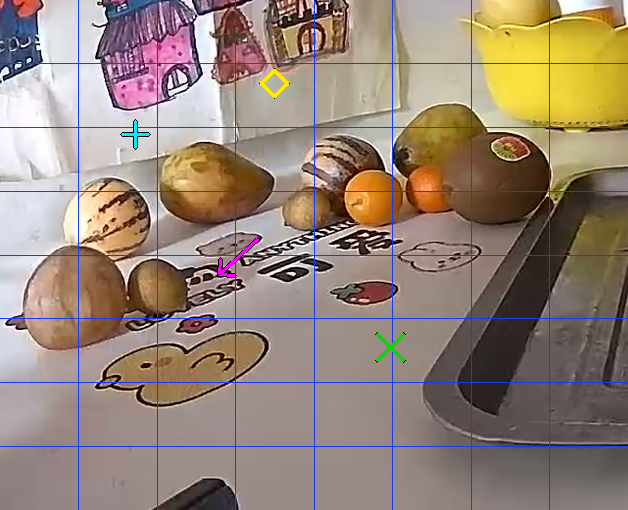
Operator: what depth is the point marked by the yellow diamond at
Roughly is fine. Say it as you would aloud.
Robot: Twenty-two inches.
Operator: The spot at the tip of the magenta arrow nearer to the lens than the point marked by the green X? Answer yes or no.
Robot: No.
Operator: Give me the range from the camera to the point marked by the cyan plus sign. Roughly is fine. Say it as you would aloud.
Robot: Twenty inches.
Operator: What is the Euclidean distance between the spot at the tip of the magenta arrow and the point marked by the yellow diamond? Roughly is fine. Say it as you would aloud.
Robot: Nine inches.
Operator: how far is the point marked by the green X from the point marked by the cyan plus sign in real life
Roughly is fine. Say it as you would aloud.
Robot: Twelve inches.
